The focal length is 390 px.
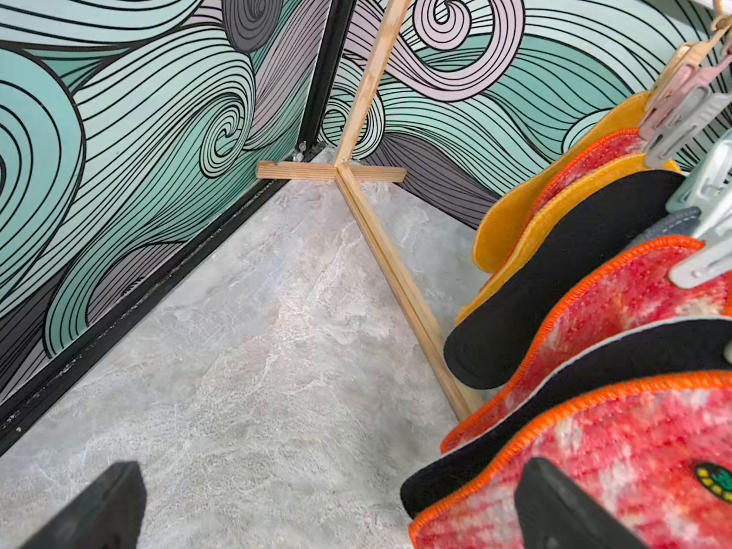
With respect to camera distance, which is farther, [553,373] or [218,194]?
[218,194]

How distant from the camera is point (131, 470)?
0.087 meters

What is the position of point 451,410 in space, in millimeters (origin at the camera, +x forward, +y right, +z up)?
(456, 91, -139)

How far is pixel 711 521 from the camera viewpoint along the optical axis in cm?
19.5

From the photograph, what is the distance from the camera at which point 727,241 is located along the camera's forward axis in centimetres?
19.6

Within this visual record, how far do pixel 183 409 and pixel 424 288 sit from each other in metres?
0.338

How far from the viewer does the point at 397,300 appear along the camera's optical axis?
52.7 centimetres

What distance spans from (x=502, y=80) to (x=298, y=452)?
0.568 meters

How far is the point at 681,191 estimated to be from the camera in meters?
0.231

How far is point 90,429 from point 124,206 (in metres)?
0.190

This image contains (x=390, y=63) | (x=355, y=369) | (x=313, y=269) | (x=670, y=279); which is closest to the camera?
(x=670, y=279)

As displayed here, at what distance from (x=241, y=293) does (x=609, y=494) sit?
358 mm

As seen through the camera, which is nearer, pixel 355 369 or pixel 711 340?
pixel 711 340

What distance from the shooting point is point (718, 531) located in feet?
0.637

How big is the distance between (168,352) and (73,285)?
107 millimetres

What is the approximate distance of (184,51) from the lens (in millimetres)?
337

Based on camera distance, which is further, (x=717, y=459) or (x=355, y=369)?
(x=355, y=369)

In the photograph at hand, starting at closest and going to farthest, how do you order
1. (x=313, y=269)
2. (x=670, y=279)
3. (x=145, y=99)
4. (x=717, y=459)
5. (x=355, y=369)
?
(x=717, y=459)
(x=670, y=279)
(x=145, y=99)
(x=355, y=369)
(x=313, y=269)

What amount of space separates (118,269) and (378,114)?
49.7cm

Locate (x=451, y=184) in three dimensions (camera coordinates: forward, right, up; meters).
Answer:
(0.733, 0.153, 0.156)

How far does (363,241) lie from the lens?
0.572m

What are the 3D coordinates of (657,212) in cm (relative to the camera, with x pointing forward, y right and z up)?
(23.9, 16.3, 3.4)

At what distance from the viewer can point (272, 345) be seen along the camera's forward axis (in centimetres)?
41.8
